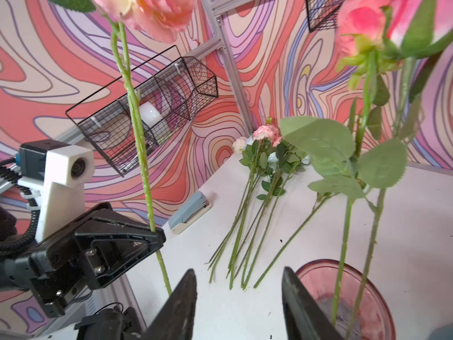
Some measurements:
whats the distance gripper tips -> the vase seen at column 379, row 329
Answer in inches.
7
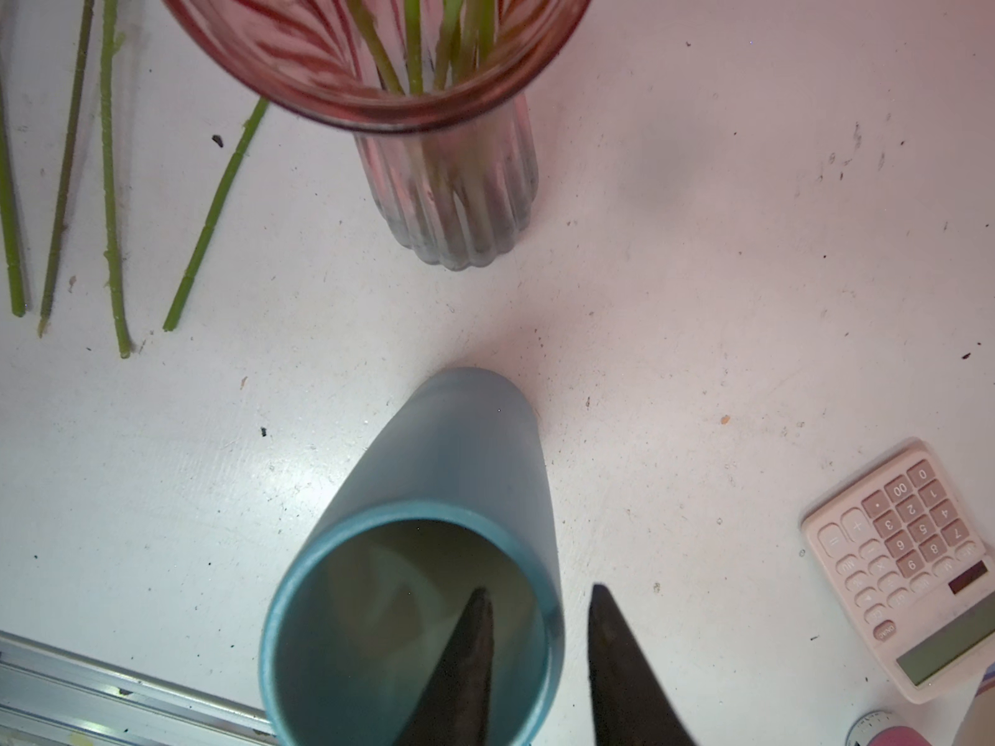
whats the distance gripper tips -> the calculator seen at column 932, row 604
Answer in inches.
16
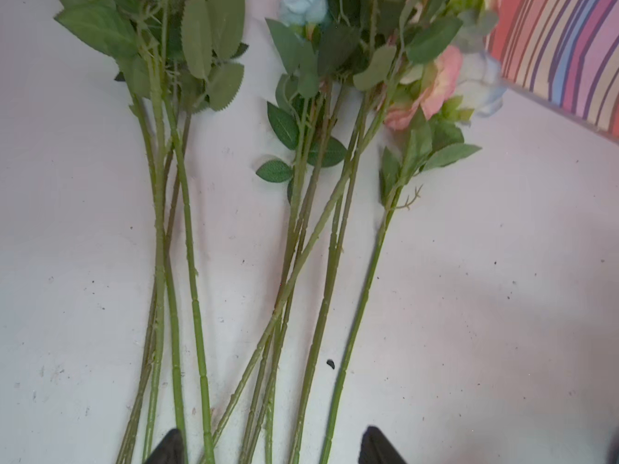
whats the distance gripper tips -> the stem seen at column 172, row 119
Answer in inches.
9
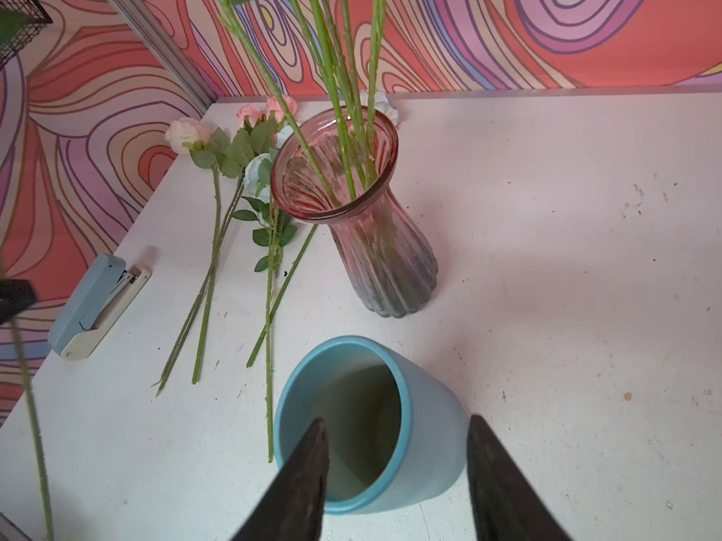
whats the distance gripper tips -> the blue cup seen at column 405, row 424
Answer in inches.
2
